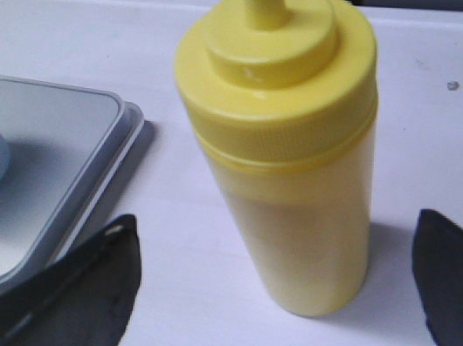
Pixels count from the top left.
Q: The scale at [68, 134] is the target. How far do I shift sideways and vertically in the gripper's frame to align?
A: 14.5 cm left, then 3.7 cm down
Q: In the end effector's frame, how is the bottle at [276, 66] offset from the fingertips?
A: 0.3 cm left, then 4.6 cm up, then 1.2 cm forward
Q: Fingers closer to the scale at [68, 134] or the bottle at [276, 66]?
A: bottle
